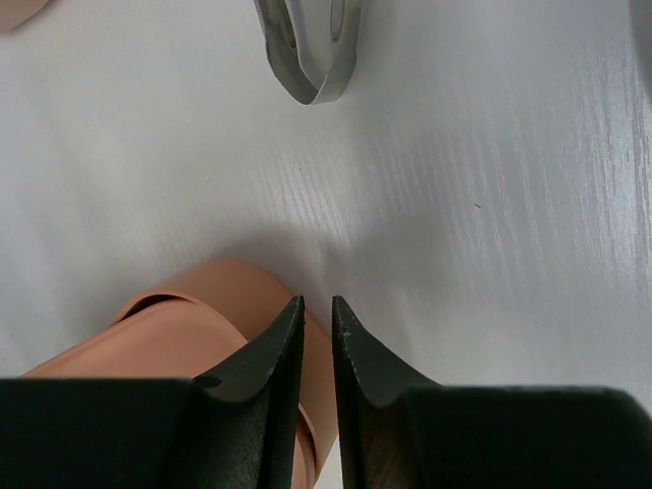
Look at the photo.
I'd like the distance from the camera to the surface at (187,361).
Looks like 5.6 inches.
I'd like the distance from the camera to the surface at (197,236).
Looks like 7.4 inches.
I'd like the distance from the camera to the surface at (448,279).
Looks like 5.8 inches.
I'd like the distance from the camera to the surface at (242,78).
Looks like 6.0 inches.
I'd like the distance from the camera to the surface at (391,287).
Looks like 6.2 inches.
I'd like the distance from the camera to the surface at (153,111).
Looks like 6.9 inches.
